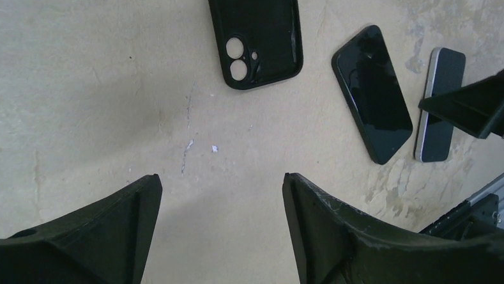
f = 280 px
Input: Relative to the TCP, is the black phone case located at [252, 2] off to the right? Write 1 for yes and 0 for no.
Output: 1
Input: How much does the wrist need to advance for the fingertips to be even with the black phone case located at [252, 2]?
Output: Roughly 14.2 centimetres ahead of the tips.
